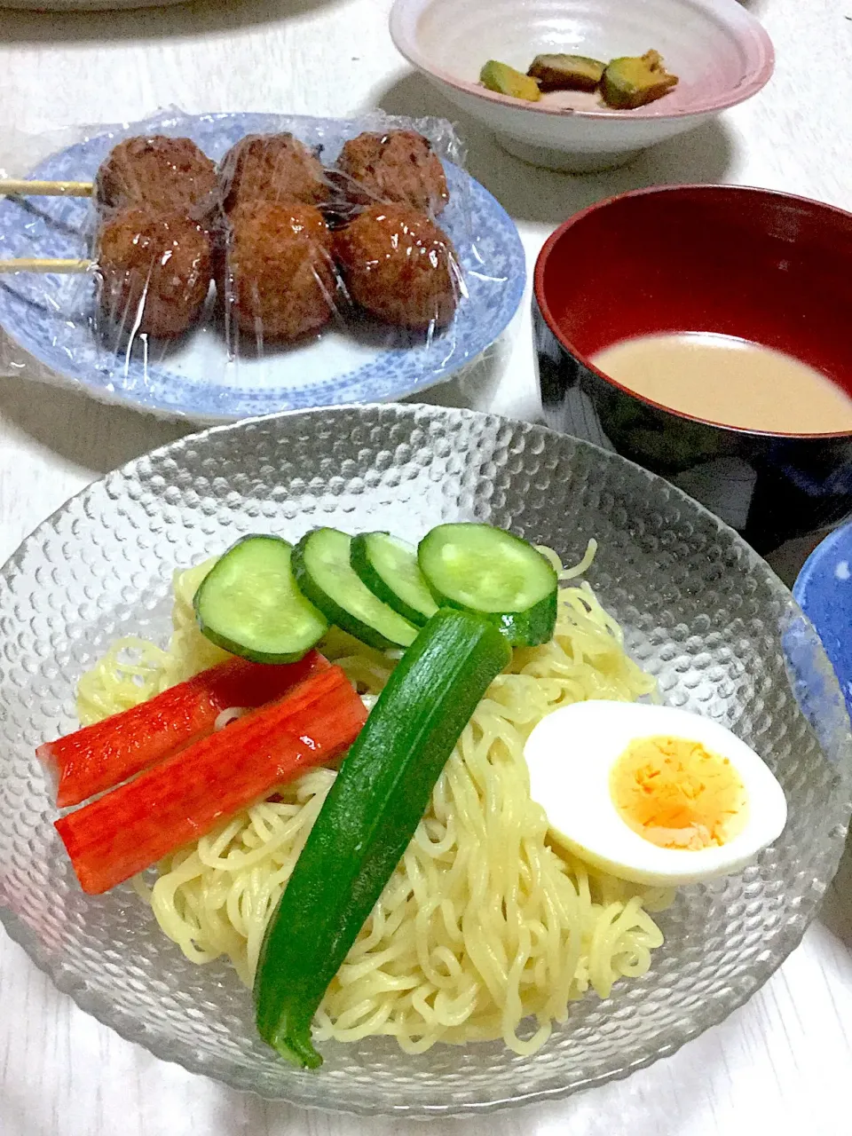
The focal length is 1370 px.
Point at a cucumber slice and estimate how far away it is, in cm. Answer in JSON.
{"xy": [492, 579], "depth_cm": 31.0}
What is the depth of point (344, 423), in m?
0.344
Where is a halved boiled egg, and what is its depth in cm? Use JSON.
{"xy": [651, 791], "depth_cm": 29.1}
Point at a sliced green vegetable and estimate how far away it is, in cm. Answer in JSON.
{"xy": [370, 820], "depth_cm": 27.3}
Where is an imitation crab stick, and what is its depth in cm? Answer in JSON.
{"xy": [210, 781], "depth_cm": 28.6}
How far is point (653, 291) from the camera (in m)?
0.395
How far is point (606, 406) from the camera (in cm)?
32.4
